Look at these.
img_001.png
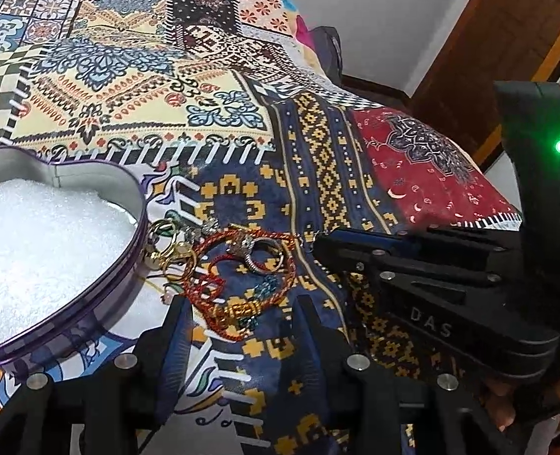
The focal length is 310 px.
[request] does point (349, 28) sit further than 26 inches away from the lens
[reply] yep
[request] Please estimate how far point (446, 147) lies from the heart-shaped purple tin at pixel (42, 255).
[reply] 12.7 inches
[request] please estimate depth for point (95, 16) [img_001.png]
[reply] 13.3 inches
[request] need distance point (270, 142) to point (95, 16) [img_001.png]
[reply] 17.0 inches
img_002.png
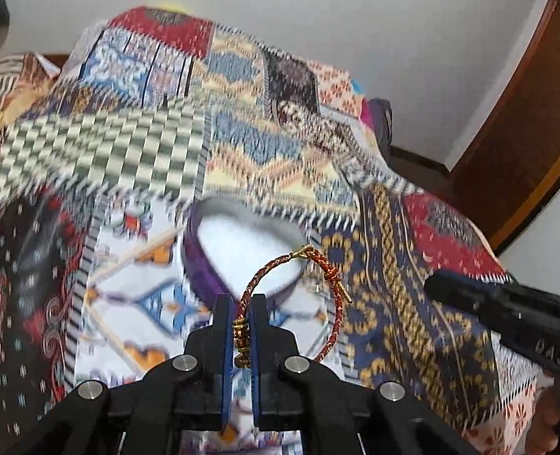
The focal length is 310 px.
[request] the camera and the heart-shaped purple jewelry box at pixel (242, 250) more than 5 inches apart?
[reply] yep
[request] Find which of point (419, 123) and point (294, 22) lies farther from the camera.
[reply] point (419, 123)
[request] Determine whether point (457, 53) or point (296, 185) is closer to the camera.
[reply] point (296, 185)
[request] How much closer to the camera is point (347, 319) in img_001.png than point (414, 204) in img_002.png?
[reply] 9.4 inches
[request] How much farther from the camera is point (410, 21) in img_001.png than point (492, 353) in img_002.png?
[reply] 47.2 inches
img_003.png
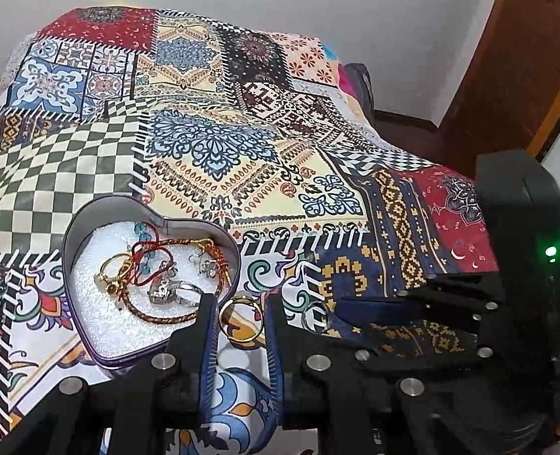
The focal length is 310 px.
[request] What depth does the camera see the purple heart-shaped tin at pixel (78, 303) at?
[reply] 4.8 inches
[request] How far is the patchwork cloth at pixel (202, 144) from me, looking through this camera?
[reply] 8.8 inches
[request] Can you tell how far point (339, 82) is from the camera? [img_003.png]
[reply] 26.4 inches
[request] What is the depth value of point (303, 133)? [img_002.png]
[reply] 23.7 inches
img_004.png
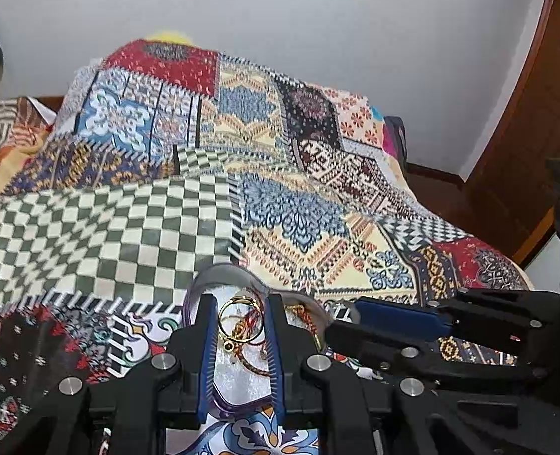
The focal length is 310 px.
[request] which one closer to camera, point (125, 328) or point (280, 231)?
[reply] point (125, 328)
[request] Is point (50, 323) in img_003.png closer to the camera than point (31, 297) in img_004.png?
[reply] yep
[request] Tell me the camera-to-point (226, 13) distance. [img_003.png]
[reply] 42.6 inches
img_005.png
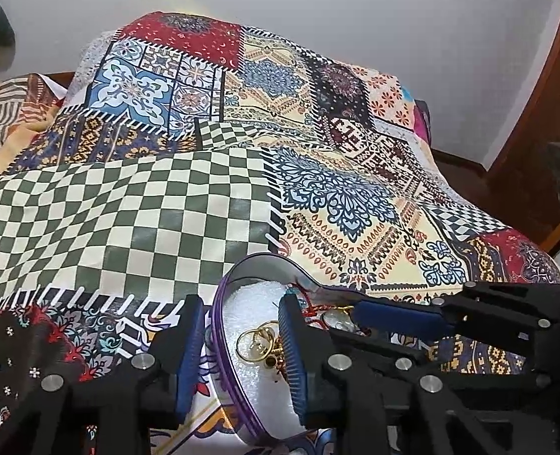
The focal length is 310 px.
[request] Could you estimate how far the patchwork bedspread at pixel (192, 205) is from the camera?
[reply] 7.3 inches
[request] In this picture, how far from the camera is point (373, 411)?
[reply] 2.3 inches
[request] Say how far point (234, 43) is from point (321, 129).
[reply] 10.1 inches
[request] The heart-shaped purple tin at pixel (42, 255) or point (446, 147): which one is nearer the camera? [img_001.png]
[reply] the heart-shaped purple tin at pixel (42, 255)
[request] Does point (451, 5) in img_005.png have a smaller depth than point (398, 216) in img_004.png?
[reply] nope
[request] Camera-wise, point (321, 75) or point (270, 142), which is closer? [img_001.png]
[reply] point (270, 142)
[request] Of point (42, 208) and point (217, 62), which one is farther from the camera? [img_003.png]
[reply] point (217, 62)
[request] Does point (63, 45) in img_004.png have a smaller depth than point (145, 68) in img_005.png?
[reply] nope
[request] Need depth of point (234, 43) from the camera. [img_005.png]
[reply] 21.0 inches
